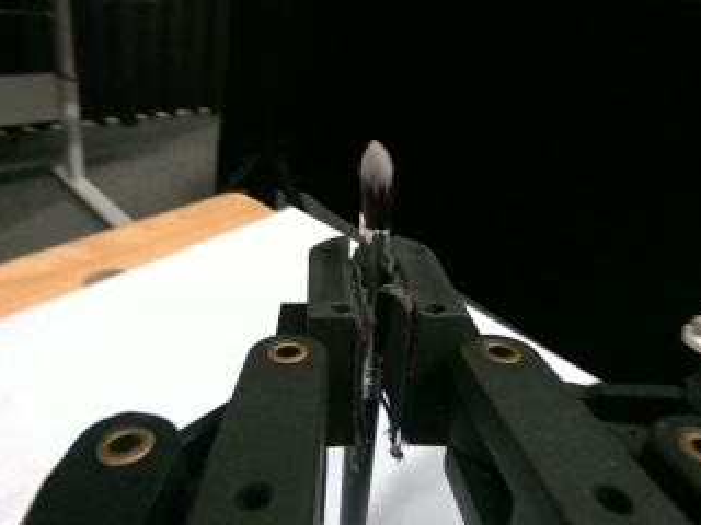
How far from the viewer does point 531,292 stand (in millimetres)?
1123

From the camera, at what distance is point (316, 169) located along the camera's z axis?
4.834 ft

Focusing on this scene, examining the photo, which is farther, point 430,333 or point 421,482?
point 421,482

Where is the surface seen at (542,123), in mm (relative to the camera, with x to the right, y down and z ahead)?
(394, -288, 1004)

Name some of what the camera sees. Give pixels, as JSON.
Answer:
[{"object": "brush", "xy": [377, 182]}]

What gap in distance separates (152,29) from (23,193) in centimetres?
96.1

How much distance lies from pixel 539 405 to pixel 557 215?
106.6cm

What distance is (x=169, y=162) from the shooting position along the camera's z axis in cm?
198.8

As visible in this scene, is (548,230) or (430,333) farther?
(548,230)

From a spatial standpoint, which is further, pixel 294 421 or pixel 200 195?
pixel 200 195

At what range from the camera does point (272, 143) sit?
147.6cm

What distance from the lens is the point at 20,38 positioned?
1574mm

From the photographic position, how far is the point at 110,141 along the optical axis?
2.02 meters

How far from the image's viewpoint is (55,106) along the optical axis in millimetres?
1496

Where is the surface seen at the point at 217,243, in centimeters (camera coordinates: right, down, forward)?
(-14.5, -2.0, 51.2)

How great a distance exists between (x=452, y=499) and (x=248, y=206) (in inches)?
17.13

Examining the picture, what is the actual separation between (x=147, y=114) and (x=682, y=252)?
219.8 cm

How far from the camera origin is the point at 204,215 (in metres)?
0.59
